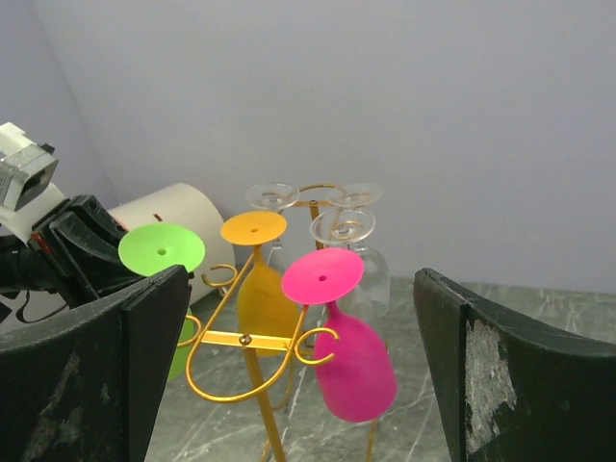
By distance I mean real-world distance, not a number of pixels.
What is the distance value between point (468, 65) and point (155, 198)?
2.000 ft

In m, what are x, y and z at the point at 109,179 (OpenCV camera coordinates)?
(-0.498, -0.118, 0.909)

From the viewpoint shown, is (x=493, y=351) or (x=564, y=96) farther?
(x=564, y=96)

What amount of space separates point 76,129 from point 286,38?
0.51 metres

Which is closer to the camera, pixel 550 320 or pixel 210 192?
pixel 550 320

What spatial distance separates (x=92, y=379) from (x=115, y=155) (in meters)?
0.90

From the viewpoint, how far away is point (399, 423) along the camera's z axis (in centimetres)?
56.4

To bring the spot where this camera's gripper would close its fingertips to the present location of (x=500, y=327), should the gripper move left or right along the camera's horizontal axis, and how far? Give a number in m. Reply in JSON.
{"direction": "right", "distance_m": 0.045}

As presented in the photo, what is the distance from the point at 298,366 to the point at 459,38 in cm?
59.9

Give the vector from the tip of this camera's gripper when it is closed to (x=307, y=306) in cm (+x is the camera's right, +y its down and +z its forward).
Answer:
(-0.3, 4.9, 17.2)

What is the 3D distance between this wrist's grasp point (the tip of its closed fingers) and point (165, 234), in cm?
26.4

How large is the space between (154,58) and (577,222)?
2.782 feet

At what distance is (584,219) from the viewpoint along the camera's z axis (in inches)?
26.70

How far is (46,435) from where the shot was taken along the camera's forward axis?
0.238 feet

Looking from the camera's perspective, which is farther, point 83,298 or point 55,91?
point 55,91

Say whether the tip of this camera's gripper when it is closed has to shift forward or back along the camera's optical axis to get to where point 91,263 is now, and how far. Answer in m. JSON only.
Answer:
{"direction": "forward", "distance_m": 0.179}

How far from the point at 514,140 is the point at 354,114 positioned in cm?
27.6

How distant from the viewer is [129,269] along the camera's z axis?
335mm

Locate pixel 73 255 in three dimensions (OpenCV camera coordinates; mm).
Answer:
(-208, 23, 323)

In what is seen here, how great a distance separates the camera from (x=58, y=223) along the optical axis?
315 mm

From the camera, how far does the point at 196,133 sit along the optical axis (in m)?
0.78

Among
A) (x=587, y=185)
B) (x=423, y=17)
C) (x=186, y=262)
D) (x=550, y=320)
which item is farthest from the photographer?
(x=550, y=320)

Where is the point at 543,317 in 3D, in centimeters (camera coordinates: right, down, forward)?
(43.3, 16.9, 71.2)

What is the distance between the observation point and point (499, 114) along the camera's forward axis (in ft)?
2.03

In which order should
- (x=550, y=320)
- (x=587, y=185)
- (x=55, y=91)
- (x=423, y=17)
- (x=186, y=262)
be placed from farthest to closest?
(x=55, y=91) → (x=550, y=320) → (x=587, y=185) → (x=423, y=17) → (x=186, y=262)

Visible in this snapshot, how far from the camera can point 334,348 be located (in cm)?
35.9

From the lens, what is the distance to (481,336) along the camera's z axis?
0.09m
